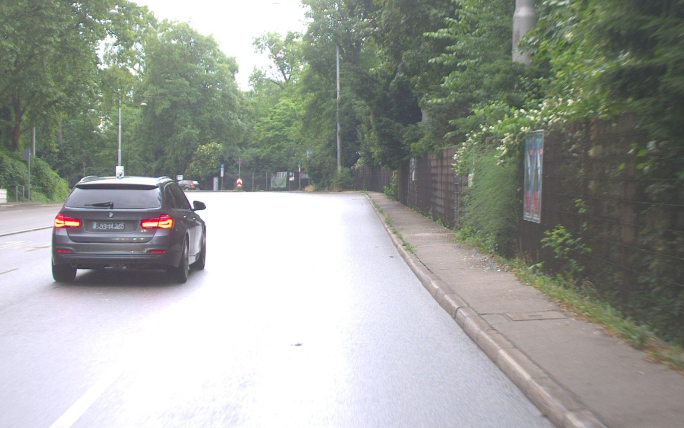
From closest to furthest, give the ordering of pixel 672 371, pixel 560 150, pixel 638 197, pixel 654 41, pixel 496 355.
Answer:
pixel 672 371 → pixel 654 41 → pixel 496 355 → pixel 638 197 → pixel 560 150

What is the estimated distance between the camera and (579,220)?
16.9 meters

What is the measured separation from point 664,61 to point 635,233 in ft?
8.62

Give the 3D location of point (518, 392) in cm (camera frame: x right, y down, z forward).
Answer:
(124, 125, 1043)

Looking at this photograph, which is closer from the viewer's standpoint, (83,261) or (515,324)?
(515,324)

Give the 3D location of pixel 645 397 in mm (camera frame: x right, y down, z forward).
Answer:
(1883, 1131, 9193)

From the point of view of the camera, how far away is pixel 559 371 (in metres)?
10.5

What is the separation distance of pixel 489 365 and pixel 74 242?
8131mm

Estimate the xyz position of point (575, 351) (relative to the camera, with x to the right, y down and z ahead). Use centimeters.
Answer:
(181, 106, 1147)

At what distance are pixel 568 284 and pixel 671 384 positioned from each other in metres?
6.58

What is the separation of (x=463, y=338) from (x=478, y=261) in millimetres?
8636

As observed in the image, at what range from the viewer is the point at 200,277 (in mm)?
21093

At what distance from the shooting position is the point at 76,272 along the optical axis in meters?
19.6

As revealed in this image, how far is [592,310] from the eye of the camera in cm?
1360

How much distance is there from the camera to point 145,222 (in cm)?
1868

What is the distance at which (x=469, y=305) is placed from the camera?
1572 centimetres

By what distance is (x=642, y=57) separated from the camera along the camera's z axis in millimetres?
11342

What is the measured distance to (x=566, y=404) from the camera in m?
9.22

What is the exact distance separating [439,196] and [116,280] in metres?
24.2

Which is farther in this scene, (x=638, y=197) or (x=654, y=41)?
(x=638, y=197)

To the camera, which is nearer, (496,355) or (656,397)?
(656,397)

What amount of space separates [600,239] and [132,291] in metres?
6.15

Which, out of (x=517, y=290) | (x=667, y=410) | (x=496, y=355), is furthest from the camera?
(x=517, y=290)
